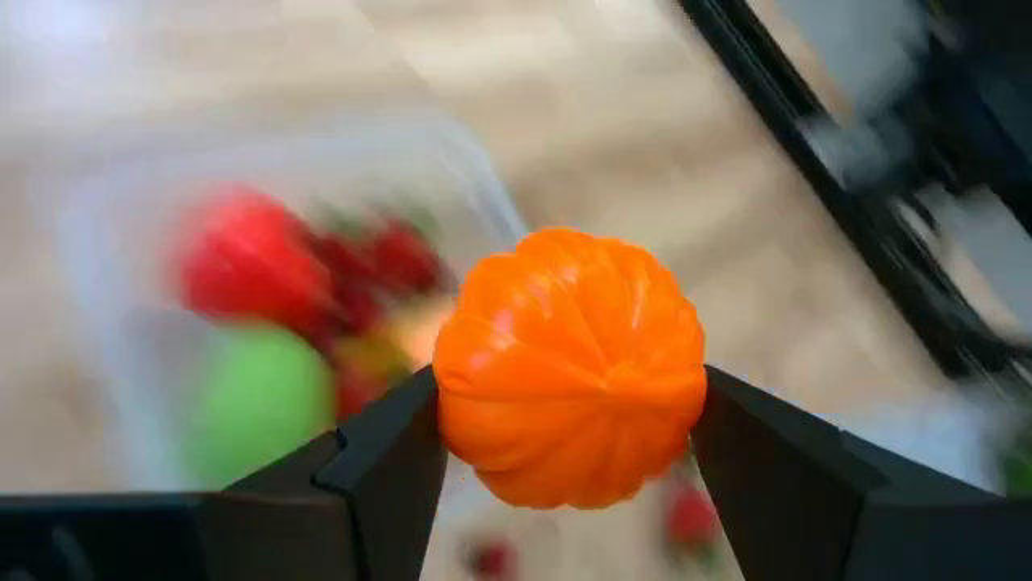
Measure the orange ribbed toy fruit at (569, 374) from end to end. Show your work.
True span ≈ 4.9 cm
Endpoints: (569, 229), (569, 504)
Span in pixels = 504 − 229 = 275 px
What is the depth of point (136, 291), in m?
0.231
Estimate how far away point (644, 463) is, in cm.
9.0
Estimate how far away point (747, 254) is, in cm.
43.4
